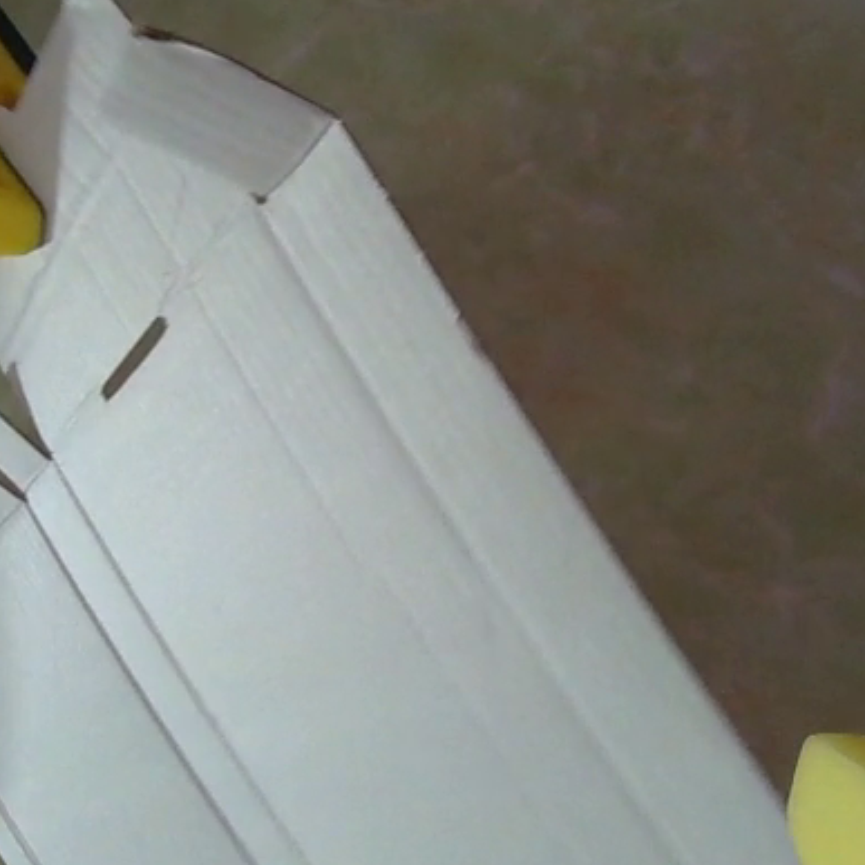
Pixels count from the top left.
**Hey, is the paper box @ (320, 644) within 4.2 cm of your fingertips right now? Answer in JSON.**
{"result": false}

